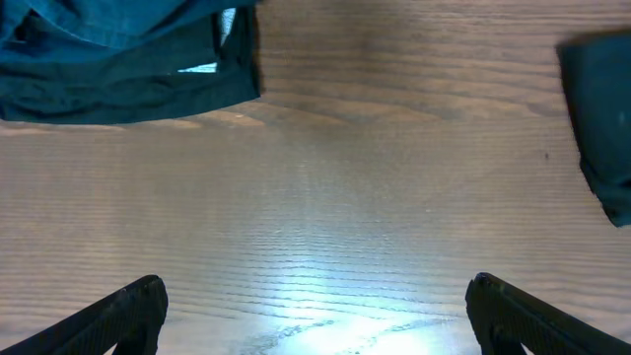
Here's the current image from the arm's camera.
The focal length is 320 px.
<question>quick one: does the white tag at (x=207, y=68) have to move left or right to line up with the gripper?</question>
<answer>right</answer>
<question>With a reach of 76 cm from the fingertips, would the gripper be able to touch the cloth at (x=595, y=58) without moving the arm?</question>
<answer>yes</answer>
